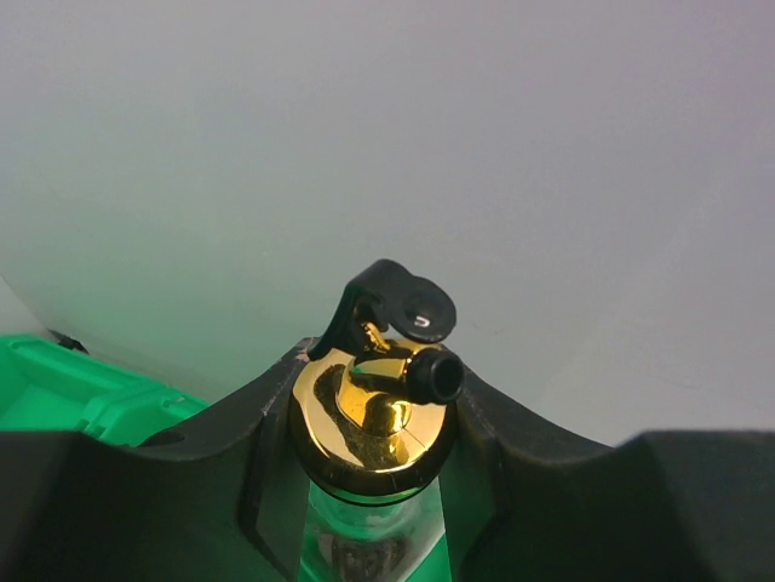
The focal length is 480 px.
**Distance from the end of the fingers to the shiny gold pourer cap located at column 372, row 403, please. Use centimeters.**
4.5 centimeters

